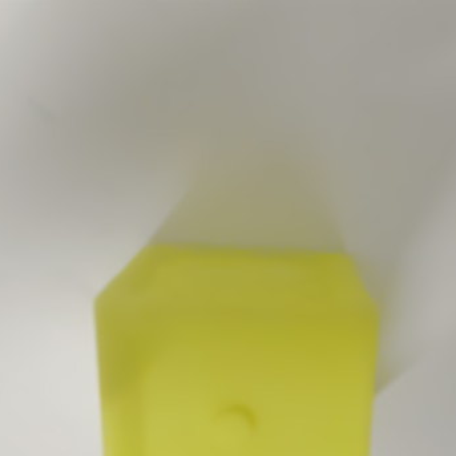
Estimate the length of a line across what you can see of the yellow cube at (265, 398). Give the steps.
True size ≈ 5.3 cm
Edge pixels: (101, 395), (370, 400)
Size in pixels = √((370 - 101)² + (400 - 395)²) = 269 px
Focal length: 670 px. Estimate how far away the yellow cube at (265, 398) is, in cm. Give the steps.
Distance = focal length × true size / size in pixels = 670 × 5.3 / 269 = 13.2 cm
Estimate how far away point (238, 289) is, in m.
0.141
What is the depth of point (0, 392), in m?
0.190
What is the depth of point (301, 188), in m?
0.173
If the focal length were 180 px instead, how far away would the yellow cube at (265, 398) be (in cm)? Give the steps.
Distance = focal length × true size / size in pixels = 180 × 5.3 / 269 = 3.5 cm
